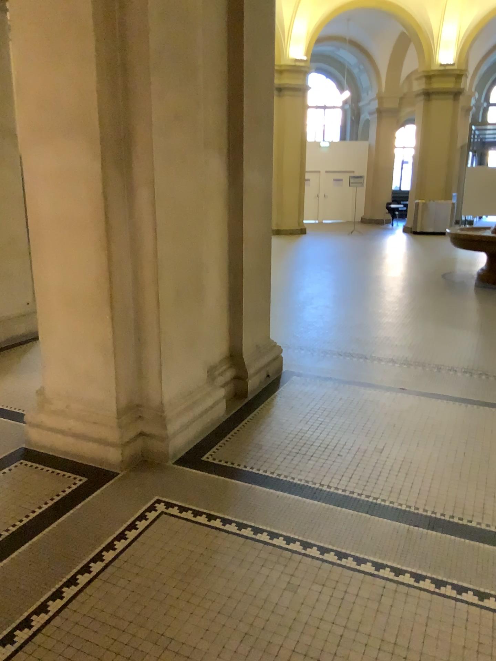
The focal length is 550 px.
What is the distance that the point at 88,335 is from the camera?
120 inches

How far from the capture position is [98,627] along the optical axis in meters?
1.96

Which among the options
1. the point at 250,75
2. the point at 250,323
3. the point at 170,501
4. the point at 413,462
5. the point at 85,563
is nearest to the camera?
the point at 85,563

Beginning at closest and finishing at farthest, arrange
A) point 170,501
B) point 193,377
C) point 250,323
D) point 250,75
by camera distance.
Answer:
1. point 170,501
2. point 193,377
3. point 250,75
4. point 250,323

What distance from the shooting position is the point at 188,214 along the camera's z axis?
10.6 ft

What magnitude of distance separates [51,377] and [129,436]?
1.97 ft

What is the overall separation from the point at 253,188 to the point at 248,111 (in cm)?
52

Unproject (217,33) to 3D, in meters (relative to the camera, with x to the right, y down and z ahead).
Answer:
(-0.19, -1.83, 3.46)

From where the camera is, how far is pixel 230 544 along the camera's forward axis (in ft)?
7.91

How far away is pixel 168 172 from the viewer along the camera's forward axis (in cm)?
295

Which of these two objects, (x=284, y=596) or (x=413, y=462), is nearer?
(x=284, y=596)

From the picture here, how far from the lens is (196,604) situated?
207cm

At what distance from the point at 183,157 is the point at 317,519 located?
6.76 feet

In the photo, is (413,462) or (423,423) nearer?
(413,462)

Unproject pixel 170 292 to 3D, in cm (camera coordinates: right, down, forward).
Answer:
(-43, -18, 309)

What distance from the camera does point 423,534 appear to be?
97.5 inches

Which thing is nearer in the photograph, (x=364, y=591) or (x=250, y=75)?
(x=364, y=591)

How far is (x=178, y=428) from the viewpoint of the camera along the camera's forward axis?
325cm

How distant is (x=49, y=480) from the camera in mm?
2930

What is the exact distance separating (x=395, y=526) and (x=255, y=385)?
5.80 ft

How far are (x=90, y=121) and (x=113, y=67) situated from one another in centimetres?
31

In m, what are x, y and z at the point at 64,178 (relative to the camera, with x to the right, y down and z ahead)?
(-0.96, -0.77, 2.89)

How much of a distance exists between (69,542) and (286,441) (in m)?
1.45
